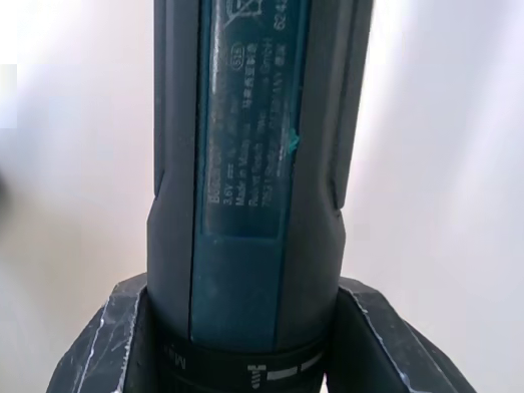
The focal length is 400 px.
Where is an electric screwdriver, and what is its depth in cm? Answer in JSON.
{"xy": [256, 82], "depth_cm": 5.8}
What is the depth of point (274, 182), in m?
0.060
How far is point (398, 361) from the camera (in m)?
0.061
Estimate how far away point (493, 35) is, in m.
0.176
